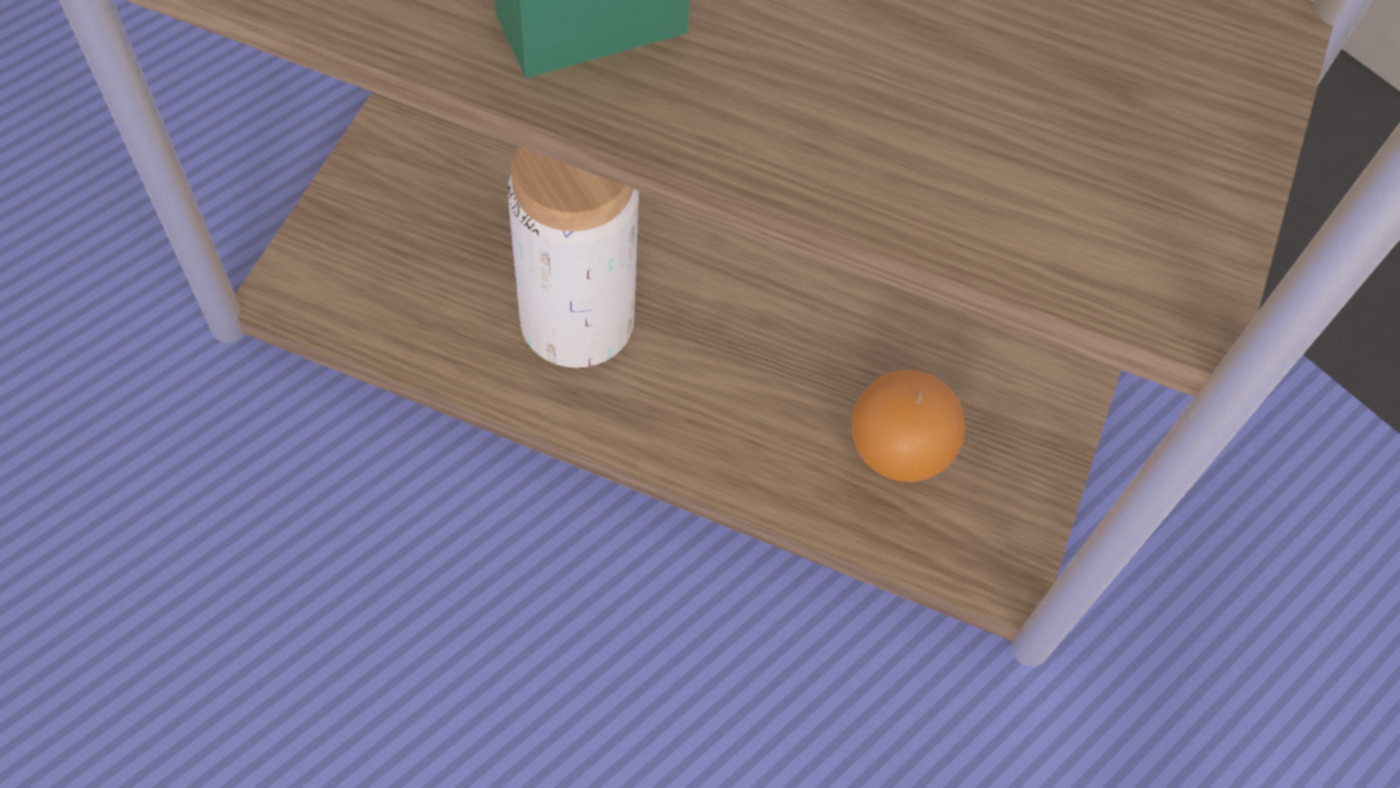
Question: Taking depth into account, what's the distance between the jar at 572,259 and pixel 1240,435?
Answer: 16.1 inches

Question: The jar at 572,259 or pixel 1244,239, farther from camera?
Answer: the jar at 572,259

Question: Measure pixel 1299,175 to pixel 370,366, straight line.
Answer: 67.4 inches

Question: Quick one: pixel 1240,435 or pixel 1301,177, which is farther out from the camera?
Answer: pixel 1301,177

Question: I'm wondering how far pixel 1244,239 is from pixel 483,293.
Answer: 17.5 inches

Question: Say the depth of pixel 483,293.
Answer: 33.6 inches

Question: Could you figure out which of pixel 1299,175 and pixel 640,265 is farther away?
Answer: pixel 1299,175

